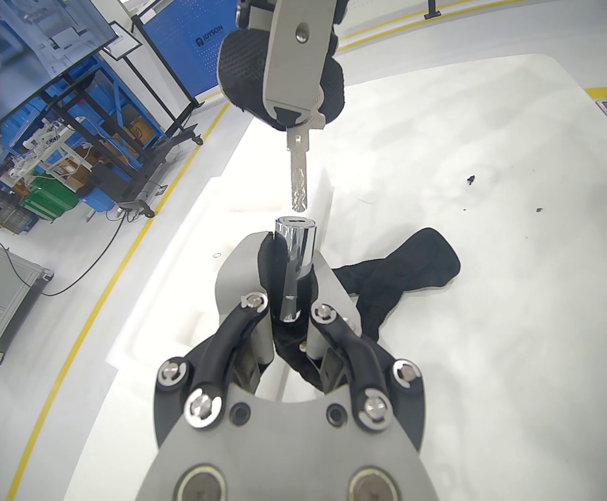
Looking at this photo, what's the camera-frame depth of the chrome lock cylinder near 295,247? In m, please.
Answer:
0.10
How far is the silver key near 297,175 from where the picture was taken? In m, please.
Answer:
0.11
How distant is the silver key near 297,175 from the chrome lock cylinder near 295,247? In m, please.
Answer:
0.04
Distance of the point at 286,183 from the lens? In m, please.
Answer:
0.32
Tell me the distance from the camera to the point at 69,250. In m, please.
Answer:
2.34
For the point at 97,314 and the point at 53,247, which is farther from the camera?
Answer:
point at 53,247
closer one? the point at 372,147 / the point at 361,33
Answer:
point at 372,147
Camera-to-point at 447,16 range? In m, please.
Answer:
1.80
